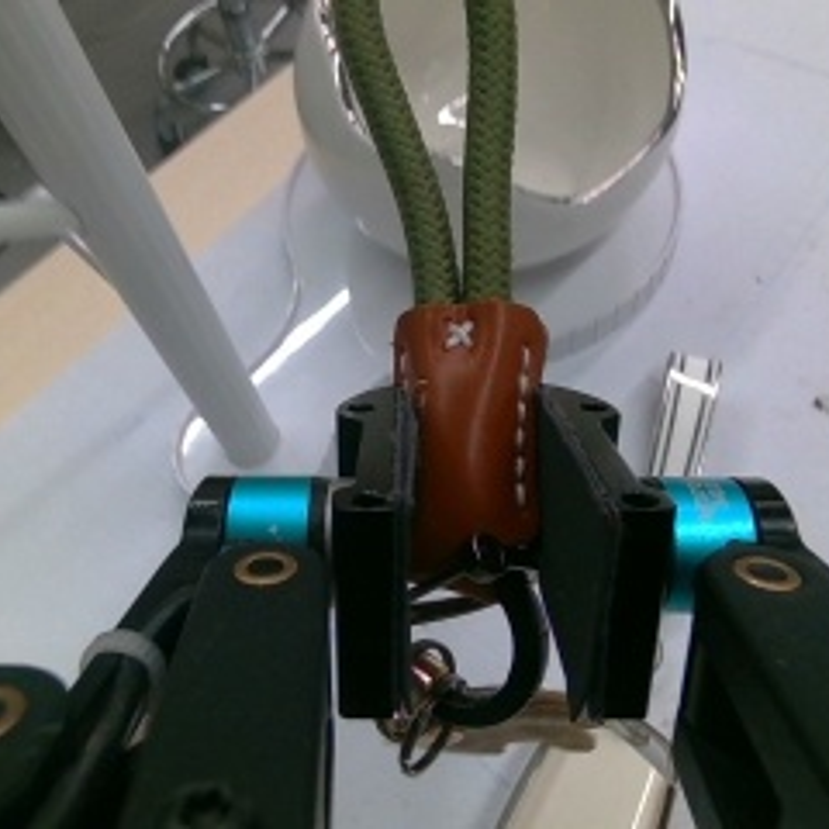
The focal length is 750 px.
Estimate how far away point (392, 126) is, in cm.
10.1
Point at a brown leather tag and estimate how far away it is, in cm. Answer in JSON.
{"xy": [471, 347], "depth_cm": 9.2}
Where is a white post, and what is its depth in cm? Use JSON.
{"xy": [12, 43], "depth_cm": 12.7}
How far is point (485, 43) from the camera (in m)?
0.10
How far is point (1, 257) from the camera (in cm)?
126.6
